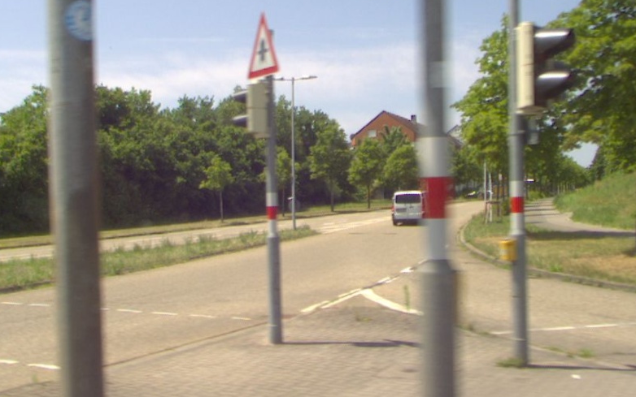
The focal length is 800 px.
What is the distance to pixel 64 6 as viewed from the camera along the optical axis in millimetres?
4011

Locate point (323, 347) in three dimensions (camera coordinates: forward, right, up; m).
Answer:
(9.00, 0.04, -1.62)

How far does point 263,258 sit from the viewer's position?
81.3 ft

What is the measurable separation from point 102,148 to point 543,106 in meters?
4.83

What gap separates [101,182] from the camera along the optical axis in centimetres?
406

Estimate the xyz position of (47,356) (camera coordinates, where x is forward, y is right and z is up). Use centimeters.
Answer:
(847, -294, -165)

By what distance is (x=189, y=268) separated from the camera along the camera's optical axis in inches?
855

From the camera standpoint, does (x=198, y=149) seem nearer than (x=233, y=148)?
Yes

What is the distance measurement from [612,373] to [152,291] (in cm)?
1023

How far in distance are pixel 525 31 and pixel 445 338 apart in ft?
12.7

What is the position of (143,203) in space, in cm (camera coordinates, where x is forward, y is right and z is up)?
(6433, -1431, -37)

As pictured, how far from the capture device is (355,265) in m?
22.2

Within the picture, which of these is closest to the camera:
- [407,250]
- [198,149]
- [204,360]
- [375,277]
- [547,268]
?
[204,360]

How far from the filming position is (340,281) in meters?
17.8

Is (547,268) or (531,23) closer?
(531,23)

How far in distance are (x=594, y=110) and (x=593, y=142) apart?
5.37ft

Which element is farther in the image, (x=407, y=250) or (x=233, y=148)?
(x=233, y=148)

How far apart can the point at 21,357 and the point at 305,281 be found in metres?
9.90

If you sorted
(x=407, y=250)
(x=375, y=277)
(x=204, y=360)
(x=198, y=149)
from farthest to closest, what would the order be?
(x=198, y=149) > (x=407, y=250) > (x=375, y=277) > (x=204, y=360)

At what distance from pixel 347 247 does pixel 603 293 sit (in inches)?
583

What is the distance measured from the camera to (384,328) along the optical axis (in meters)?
10.5

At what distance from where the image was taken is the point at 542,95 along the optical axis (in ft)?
24.7

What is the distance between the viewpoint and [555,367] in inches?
314
